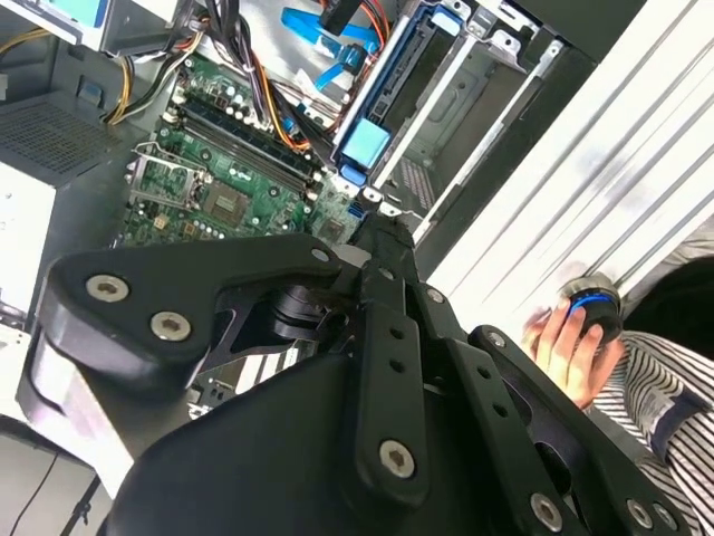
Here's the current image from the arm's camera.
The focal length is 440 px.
I need to know which is nearer the camera, the striped sleeve at [658, 379] or the surface at [493, 182].

The nearer one is the surface at [493, 182].

Of the surface at [327, 201] and the surface at [492, 105], which lies nearer to the camera?

The surface at [492, 105] is in front.

What's the depth of the surface at [392, 312] in this frame?

Approximately 4.0 inches.

Is the surface at [517, 518] in excess of 1 inch from the lens?

yes

